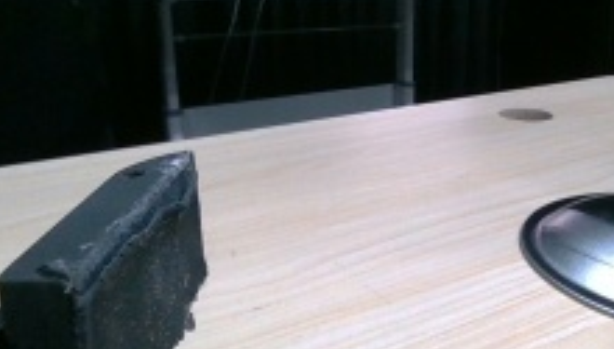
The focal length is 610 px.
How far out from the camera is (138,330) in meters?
0.08

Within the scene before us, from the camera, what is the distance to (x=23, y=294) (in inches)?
2.70

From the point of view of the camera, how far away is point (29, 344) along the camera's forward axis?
2.77 inches

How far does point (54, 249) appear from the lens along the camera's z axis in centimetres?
7.4

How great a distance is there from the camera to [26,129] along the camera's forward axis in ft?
4.22
